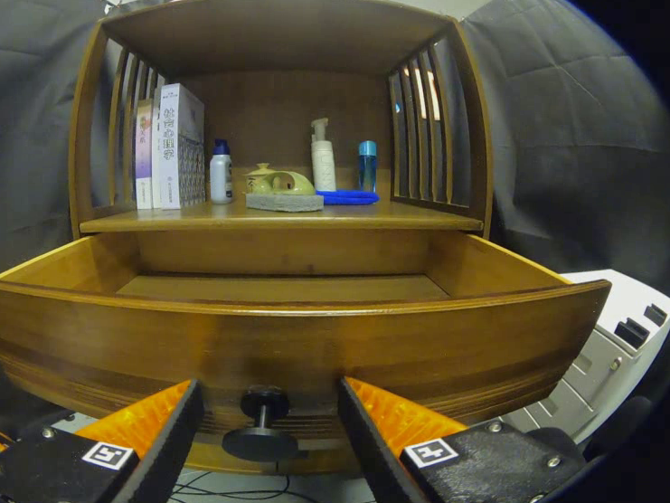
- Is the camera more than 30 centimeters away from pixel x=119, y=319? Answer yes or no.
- No
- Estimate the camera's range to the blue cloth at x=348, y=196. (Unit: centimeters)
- The camera is 51.3 centimeters from the blue cloth at x=348, y=196.
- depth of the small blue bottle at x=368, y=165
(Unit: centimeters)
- Somewhere near 56.9 centimeters.
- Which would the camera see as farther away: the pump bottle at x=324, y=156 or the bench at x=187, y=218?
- Probably the pump bottle.
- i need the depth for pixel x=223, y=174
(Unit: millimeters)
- Estimated at 486 millimeters.
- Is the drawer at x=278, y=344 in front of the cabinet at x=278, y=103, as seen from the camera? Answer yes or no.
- Yes
